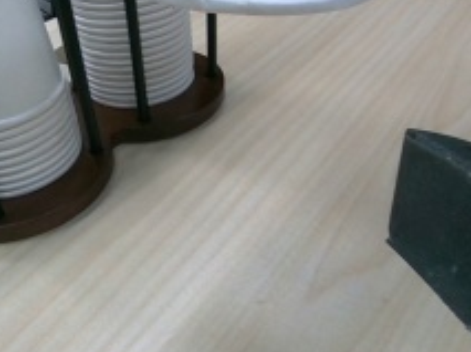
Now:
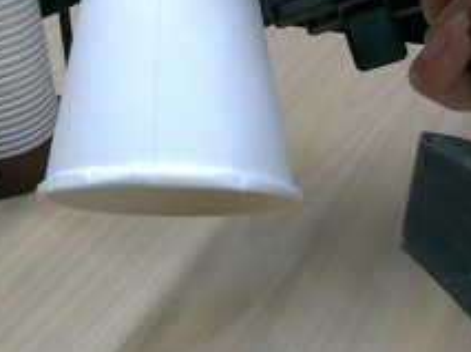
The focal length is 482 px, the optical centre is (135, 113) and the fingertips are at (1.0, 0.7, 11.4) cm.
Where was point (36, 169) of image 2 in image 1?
[180, 115]
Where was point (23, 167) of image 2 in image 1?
[169, 112]
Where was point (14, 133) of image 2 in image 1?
[163, 81]
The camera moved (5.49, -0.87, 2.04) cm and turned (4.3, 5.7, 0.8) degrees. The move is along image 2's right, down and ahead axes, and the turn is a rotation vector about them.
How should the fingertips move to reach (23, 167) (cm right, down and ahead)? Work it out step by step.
In image 1: (169, 112)
Lens distortion: small
With the camera's turn undone = (169, 112) rotated by (-4.3, -5.7, -0.8) degrees = (121, 148)
Shift in x = 121 - 23 = 98 px
Pixels from centre = 121 - 135 = -14 px
Depth = (focal length · move right - pixels from centre · move ahead) / shift = (482 · 5.49 - (-14) · 2.04) / 98 = (2646.18 - (-28.56)) / 98 = 2674.74 / 98 = 27.3 cm
Right of the camera = (x - centre x) · depth / focal length = (23 - 135) · 27.3 / 482 = -6.3 cm
Down from the camera = (y - centre y) · depth / focal length = (167 - 113) · 27.3 / 482 = 3.1 cm
Offset = (right, down, depth) - fingertips = (-6.3, 3.1, 27.3) - (1.0, 0.7, 11.4) = (-7.3, 2.4, 15.9) cm
Is that point where the fingertips would close? no
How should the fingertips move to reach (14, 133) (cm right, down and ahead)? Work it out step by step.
In image 1: (163, 81)
Lens distortion: small
With the camera's turn undone = (163, 81) rotated by (-4.3, -5.7, -0.8) degrees = (115, 117)
Shift in x = 115 - 14 = 101 px
Pixels from centre = 115 - 135 = -20 px
Depth = (focal length · move right - pixels from centre · move ahead) / shift = (482 · 5.49 - (-20) · 2.04) / 101 = (2646.18 - (-40.8)) / 101 = 2686.98 / 101 = 26.6 cm
Right of the camera = (x - centre x) · depth / focal length = (14 - 135) · 26.6 / 482 = -6.7 cm
Down from the camera = (y - centre y) · depth / focal length = (133 - 113) · 26.6 / 482 = 1.1 cm
Offset = (right, down, depth) - fingertips = (-6.7, 1.1, 26.6) - (1.0, 0.7, 11.4) = (-7.7, 0.4, 15.2) cm
Is that point where the fingertips would close? no
